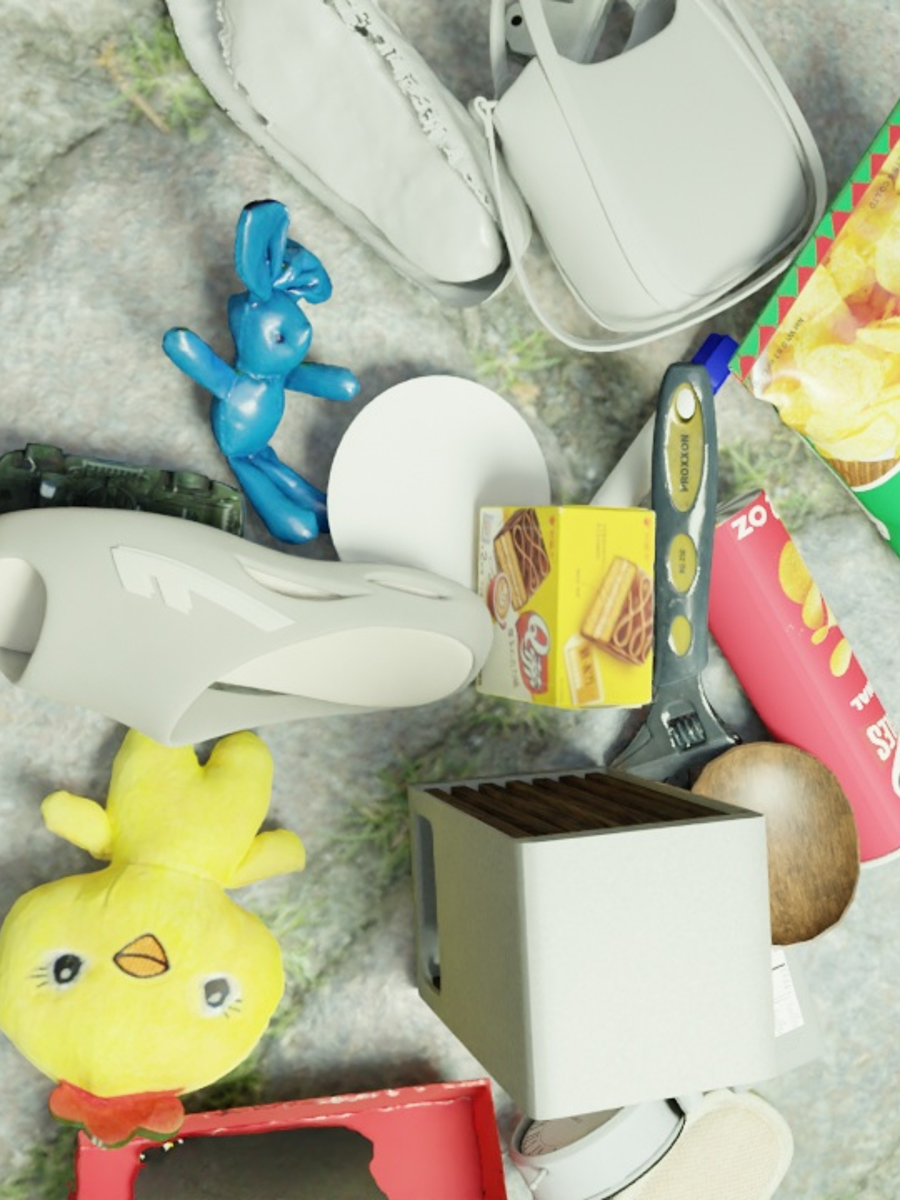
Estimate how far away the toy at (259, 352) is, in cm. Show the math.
Edges: (259, 201), (300, 544)
Real size ≈ 17.6 cm
Apparent size = √((300 - 259)² + (544 - 201)²) = 345 px
Focal length ≈ 1530 px
Depth = focal length × real size / apparent size = 1530 × 17.6 / 345 = 78.1 cm
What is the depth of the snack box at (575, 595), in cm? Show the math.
Edges: (565, 506), (565, 709)
Real size ≈ 10.9 cm
Apparent size = 709 - 506 = 203 px
Depth = focal length × real size / apparent size = 1530 × 10.9 / 203 = 82.2 cm
